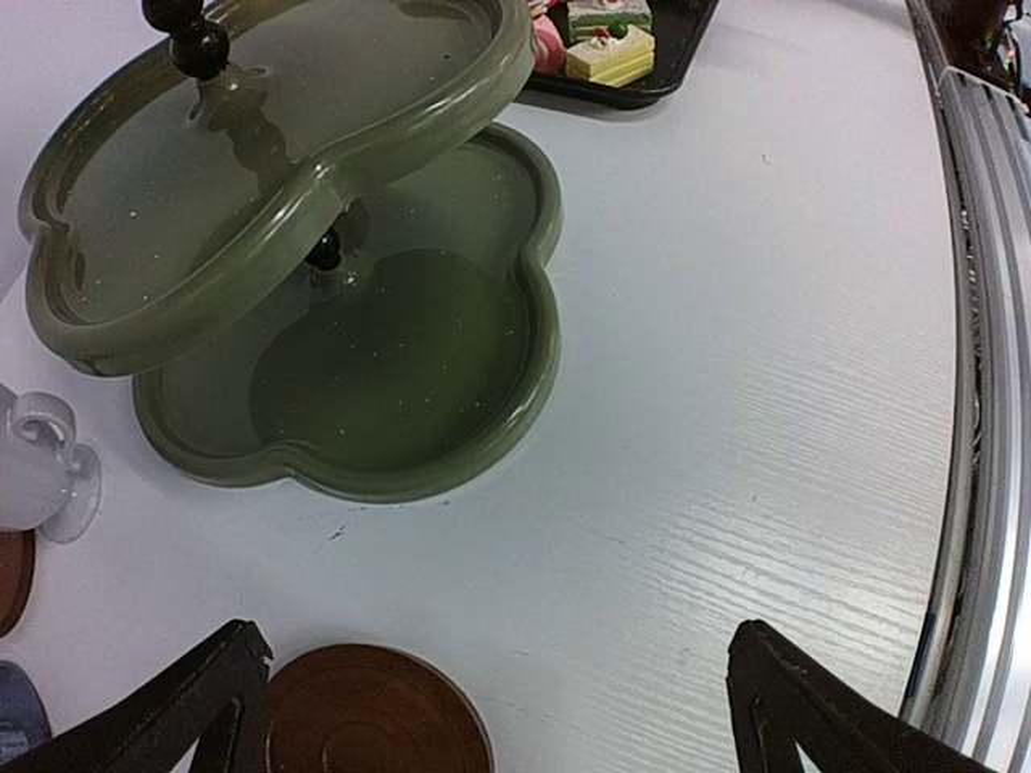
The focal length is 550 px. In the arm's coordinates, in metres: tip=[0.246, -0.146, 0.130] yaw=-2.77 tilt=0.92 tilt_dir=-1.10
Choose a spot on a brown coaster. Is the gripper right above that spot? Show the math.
Brown coaster: at (351, 707)
Going straight down, the gripper lands at: (538, 647)
Error right in the picture: about -0.078 m
Error up in the picture: about -0.029 m
Picture right, in the arm's axes = (cos(yaw), sin(yaw)) = (cos(-2.77), sin(-2.77)) = (-0.932, -0.363)
Picture up, in the arm's axes = (-sin(yaw), cos(yaw)) = (0.363, -0.932)
Move = error right * picture right + error up * picture up = -0.078 * (-0.932, -0.363) + (-0.029) * (0.363, -0.932) = (0.062, 0.055) m
Target = tip + move = (0.246, -0.146) + (0.062, 0.055) = (0.308, -0.091) m
Distance to move = sqrt(0.062^2 + 0.055^2) = 0.083 m
Lined up (within 0.02 m)? 0.083 >= 0.02, so no
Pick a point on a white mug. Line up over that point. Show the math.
White mug: at (49, 474)
Going straight down, the gripper lands at: (538, 647)
Error right in the picture: about -0.253 m
Error up in the picture: about 0.059 m
Picture right, in the arm's axes = (cos(yaw), sin(yaw)) = (cos(-2.77), sin(-2.77)) = (-0.932, -0.363)
Picture up, in the arm's axes = (-sin(yaw), cos(yaw)) = (0.363, -0.932)
Move = error right * picture right + error up * picture up = -0.253 * (-0.932, -0.363) + 0.059 * (0.363, -0.932) = (0.257, 0.037) m
Target = tip + move = (0.246, -0.146) + (0.257, 0.037) = (0.503, -0.109) m
Distance to move = sqrt(0.257^2 + 0.037^2) = 0.260 m
Lined up to begin with (within 0.02 m)? 0.260 >= 0.02, so no
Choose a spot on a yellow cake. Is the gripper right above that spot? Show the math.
Yellow cake: at (606, 60)
Going straight down, the gripper lands at: (538, 647)
Error right in the picture: about 0.062 m
Error up in the picture: about 0.348 m
Picture right, in the arm's axes = (cos(yaw), sin(yaw)) = (cos(-2.77), sin(-2.77)) = (-0.932, -0.363)
Picture up, in the arm's axes = (-sin(yaw), cos(yaw)) = (0.363, -0.932)
Move = error right * picture right + error up * picture up = 0.062 * (-0.932, -0.363) + 0.348 * (0.363, -0.932) = (0.069, -0.347) m
Target = tip + move = (0.246, -0.146) + (0.069, -0.347) = (0.315, -0.493) m
Distance to move = sqrt(0.069^2 + (-0.347)^2) = 0.354 m
Lined up (within 0.02 m)? 0.354 >= 0.02, so no
